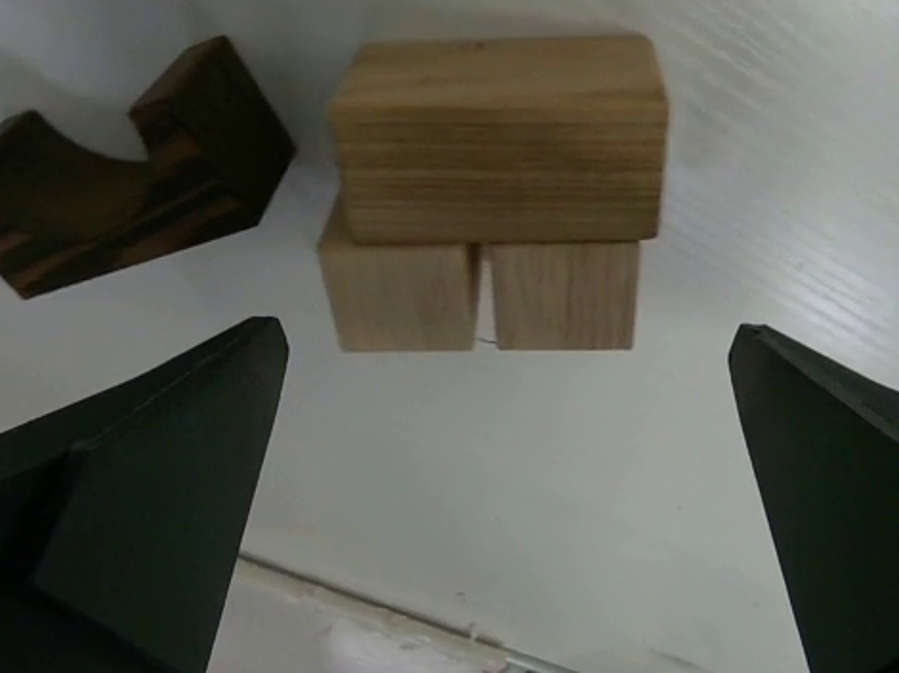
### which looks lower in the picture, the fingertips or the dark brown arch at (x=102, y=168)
In the picture, the fingertips appear lower than the dark brown arch at (x=102, y=168).

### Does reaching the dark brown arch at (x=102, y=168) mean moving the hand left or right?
I'm going with left.

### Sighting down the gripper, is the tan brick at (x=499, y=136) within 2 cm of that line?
No

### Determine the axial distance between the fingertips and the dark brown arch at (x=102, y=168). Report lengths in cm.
Roughly 3.8 cm ahead of the tips.

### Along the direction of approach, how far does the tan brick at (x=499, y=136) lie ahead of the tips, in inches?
Approx. 0.7 in.

